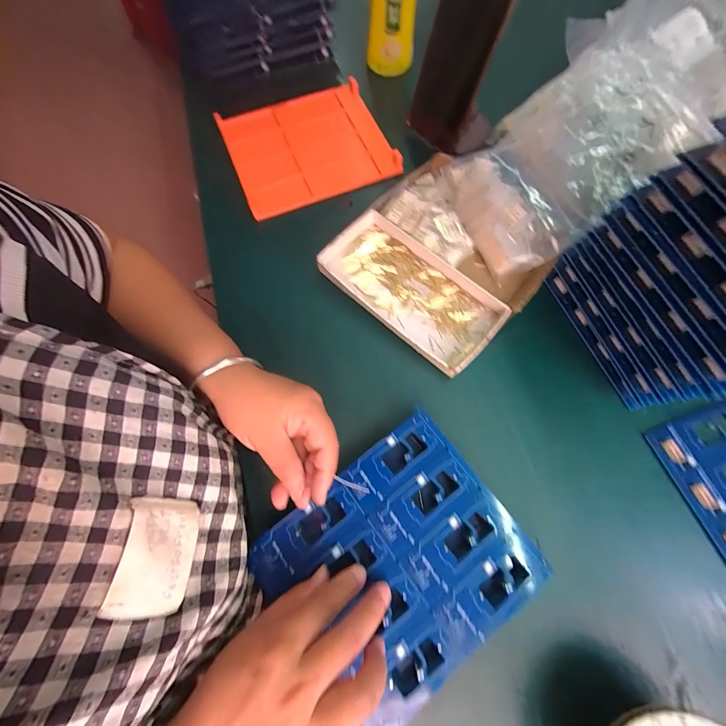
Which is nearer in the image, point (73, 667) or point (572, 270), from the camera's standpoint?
point (73, 667)

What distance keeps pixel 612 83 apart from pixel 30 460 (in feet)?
1.83

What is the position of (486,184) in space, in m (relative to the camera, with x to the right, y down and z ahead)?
(0.137, -0.198, 0.343)

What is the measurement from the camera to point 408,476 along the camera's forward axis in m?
0.27

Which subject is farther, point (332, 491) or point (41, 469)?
point (332, 491)

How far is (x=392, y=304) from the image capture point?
0.34 metres

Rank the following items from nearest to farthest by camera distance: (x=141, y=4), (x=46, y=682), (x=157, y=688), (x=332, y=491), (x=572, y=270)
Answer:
(x=46, y=682) < (x=157, y=688) < (x=332, y=491) < (x=572, y=270) < (x=141, y=4)

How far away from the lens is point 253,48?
0.45 m

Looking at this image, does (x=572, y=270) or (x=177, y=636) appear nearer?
(x=177, y=636)

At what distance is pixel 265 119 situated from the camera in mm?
430

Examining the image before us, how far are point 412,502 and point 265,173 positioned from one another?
0.42 metres

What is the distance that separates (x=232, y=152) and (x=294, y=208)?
0.387 ft

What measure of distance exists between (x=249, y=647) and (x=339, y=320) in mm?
286

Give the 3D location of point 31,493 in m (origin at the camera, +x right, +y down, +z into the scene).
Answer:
(-0.164, 0.065, 0.154)

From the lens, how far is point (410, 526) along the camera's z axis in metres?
0.26

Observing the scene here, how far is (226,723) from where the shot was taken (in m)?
0.18

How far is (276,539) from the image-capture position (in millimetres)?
256

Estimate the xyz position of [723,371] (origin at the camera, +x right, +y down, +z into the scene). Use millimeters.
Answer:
(261, 6, 225)

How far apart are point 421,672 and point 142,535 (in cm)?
22.2

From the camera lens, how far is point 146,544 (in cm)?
17.3

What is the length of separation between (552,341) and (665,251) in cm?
12.0

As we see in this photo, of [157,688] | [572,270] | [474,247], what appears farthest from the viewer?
[474,247]

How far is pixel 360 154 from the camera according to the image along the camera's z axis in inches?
16.41
